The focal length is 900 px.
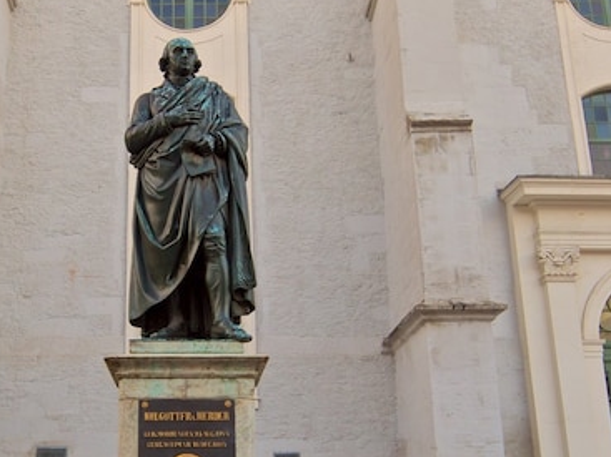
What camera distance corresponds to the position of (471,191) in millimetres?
11459

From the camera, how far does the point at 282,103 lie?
541 inches

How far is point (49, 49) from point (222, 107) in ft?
26.1

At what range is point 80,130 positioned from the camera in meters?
13.2

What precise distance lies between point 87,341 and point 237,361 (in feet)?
22.8

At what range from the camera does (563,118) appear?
14.0 meters

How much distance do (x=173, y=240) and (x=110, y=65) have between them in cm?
810

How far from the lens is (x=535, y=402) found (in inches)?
483

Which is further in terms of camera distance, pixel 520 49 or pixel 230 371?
pixel 520 49

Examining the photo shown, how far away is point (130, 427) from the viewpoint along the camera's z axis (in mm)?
5544

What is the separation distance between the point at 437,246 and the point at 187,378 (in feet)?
19.5

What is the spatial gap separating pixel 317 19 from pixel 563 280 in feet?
17.6

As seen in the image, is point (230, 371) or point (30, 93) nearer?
point (230, 371)

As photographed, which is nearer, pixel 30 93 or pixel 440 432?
pixel 440 432

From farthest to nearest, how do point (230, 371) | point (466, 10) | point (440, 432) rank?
point (466, 10) > point (440, 432) > point (230, 371)

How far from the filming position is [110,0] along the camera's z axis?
14.0 metres

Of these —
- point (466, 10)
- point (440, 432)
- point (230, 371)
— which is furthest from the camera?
point (466, 10)

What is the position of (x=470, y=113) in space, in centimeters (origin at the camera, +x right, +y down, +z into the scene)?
(233, -166, 1365)

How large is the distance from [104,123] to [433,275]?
547cm

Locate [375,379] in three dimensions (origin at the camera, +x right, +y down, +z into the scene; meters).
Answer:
(0.91, 2.06, 12.46)

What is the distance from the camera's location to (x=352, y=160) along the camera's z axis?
44.4 feet

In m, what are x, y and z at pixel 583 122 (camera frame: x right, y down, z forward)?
(4.03, -1.56, 14.09)

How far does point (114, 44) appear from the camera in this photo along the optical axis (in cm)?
1372
